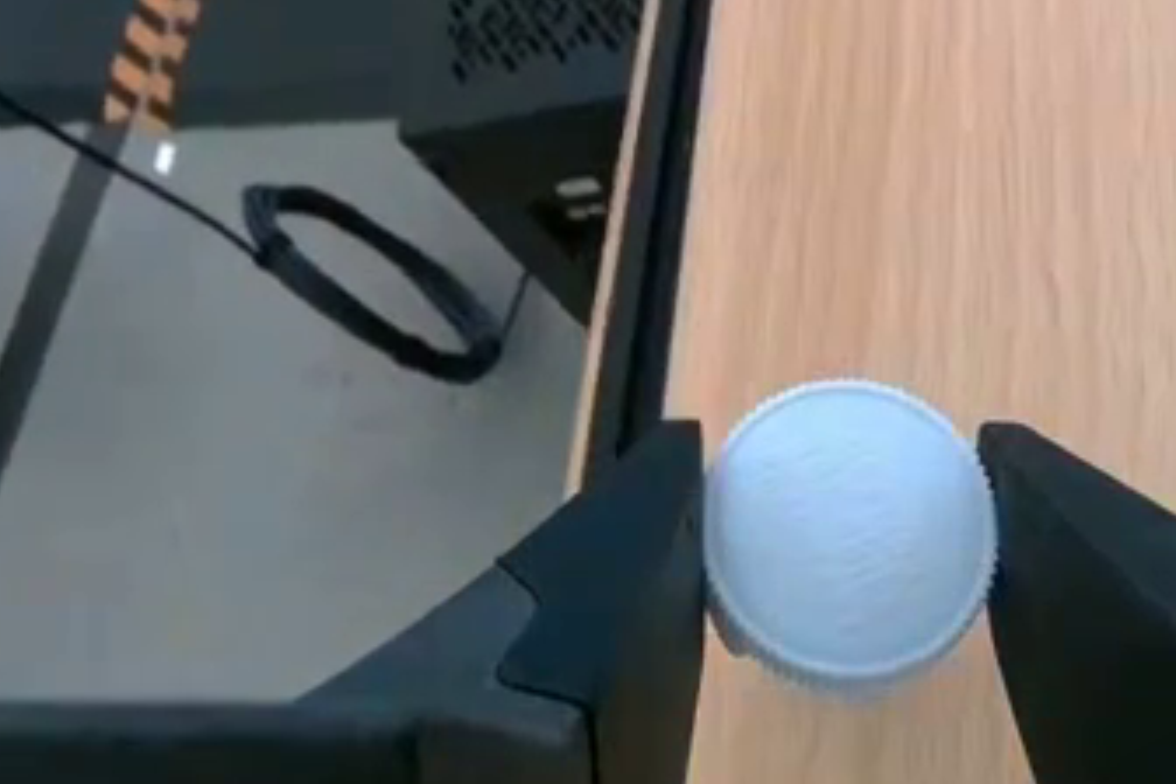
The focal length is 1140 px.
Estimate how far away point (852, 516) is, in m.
0.093
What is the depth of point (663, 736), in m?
0.080
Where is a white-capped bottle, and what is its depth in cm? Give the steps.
Pixel: (848, 533)
Opposite edges: (848, 379), (848, 691)
Span in the image = 691 − 379 = 312 px
Real span ≈ 2.6 cm
Depth = focal length × real span ÷ span in the image = 1140 × 2.6 ÷ 312 = 9.5 cm
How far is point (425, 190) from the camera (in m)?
1.363
